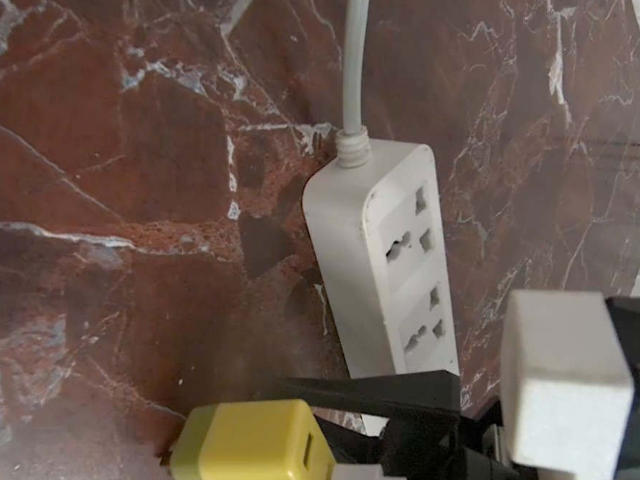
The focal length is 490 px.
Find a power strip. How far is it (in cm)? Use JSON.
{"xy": [371, 206], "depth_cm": 17.8}
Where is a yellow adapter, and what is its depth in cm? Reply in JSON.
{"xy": [251, 456], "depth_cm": 15.2}
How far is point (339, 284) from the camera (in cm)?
21.2
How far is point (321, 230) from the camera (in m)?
0.20
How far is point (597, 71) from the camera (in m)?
0.38
